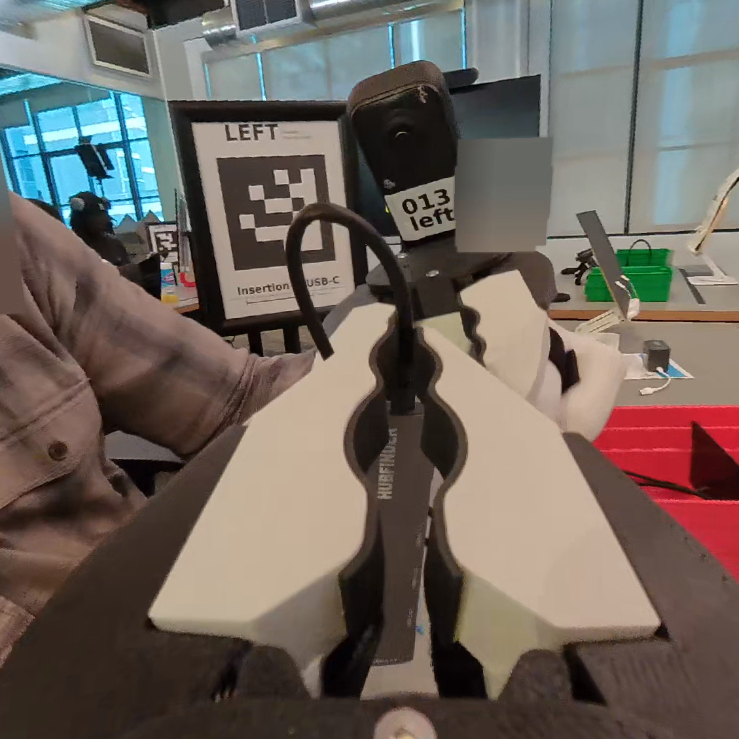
The photo places the spot at (x=371, y=135) at a depth of 23.9 centimetres.
In this image, the depth of the spot at (x=475, y=596) is roughly 6.7 centimetres.
The depth of the spot at (x=209, y=19) is 499.0 centimetres.
